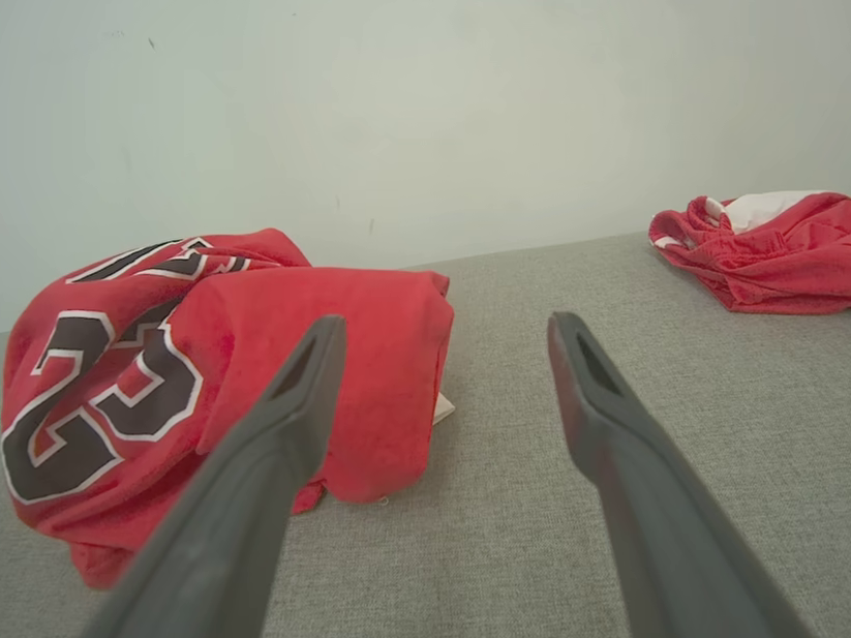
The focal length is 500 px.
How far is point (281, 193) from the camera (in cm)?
62.0
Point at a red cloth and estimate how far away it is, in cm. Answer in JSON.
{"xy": [154, 340], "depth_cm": 20.1}
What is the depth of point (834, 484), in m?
0.20
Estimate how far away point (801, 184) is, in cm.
60.8
